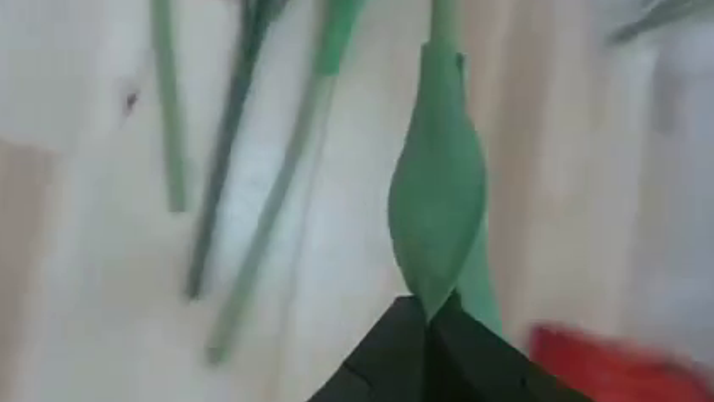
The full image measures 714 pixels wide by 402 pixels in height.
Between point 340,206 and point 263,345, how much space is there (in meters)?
0.07

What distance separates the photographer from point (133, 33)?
0.20 meters

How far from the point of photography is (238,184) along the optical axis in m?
0.22

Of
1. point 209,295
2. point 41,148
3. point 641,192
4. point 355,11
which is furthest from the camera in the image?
point 641,192

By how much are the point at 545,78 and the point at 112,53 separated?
219 millimetres

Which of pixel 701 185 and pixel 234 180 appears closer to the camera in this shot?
pixel 234 180

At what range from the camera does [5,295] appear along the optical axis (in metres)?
0.18

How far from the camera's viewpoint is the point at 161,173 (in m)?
0.20

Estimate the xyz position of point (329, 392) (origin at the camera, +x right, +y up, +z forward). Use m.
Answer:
(-0.003, -0.024, 0.067)

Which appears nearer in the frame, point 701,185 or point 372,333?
point 372,333

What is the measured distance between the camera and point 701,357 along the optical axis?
0.37 metres

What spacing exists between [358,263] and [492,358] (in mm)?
167

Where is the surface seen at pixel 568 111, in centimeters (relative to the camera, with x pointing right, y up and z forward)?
(12.1, 5.1, 31.3)

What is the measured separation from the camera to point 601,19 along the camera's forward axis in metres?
0.33

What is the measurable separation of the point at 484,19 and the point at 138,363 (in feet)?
0.74

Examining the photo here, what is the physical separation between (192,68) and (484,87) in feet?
0.48

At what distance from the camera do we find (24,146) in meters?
0.18

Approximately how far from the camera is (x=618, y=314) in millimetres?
330

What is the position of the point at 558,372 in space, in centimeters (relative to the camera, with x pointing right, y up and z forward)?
(10.3, -8.7, 27.5)

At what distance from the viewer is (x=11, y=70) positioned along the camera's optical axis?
18.0 centimetres

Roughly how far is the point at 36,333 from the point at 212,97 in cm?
10.2

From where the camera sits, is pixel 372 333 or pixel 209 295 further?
pixel 209 295

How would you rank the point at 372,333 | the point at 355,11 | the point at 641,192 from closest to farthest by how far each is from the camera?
the point at 372,333
the point at 355,11
the point at 641,192
